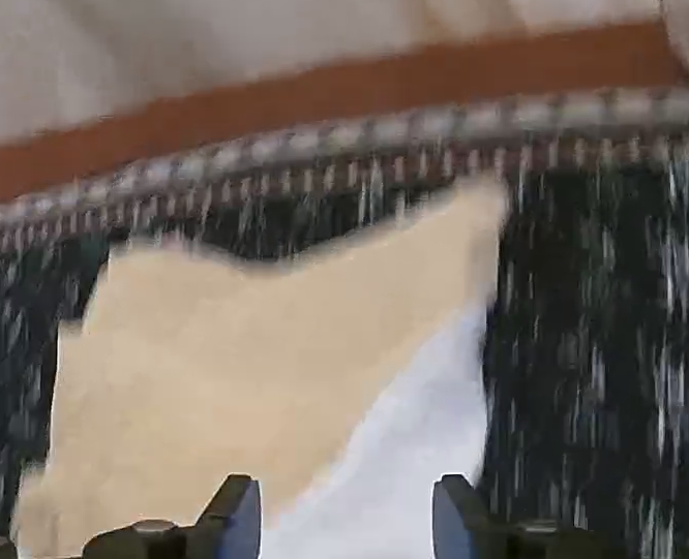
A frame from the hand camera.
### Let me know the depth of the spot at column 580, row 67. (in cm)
33.3 cm.

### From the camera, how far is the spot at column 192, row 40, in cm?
42.2 cm.

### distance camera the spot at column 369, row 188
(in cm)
32.0 cm.

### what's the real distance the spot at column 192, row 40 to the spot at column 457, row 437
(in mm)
293 mm.

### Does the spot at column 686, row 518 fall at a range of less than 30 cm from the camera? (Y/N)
Y.

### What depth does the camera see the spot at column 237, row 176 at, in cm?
36.3 cm.

